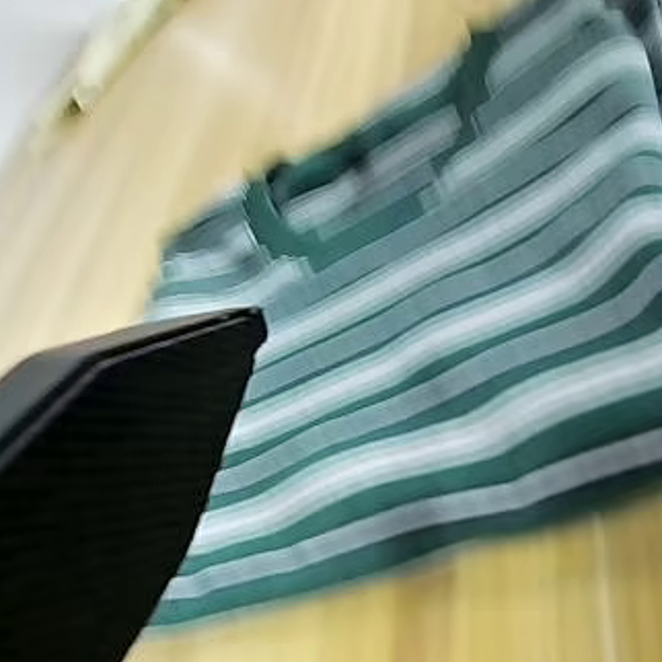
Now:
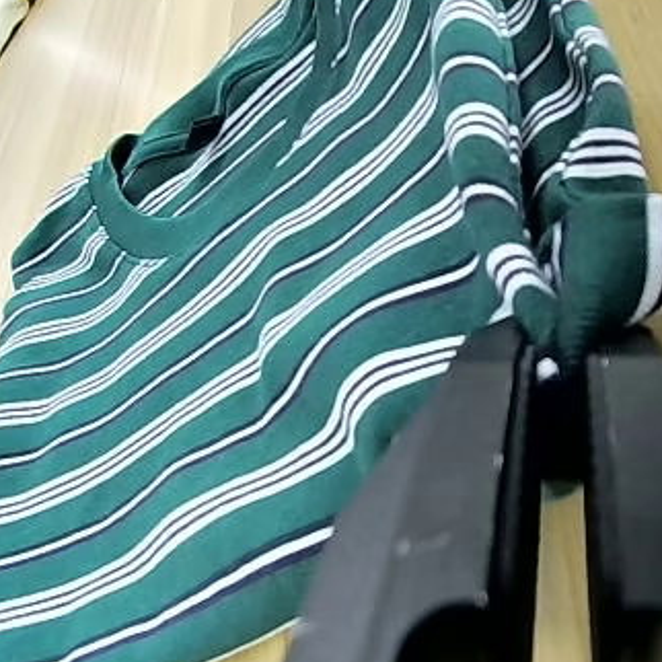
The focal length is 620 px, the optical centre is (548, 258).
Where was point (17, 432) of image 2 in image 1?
hidden
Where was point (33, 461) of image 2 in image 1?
hidden
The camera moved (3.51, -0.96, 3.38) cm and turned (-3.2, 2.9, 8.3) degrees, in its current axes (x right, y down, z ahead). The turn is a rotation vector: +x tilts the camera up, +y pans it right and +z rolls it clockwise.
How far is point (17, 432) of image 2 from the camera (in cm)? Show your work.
Same point in image 1: hidden, so can't triangulate
Estimated depth ≈ 23.0 cm
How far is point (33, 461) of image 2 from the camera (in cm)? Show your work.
Same point in image 1: hidden, so can't triangulate
Estimated depth ≈ 21.8 cm
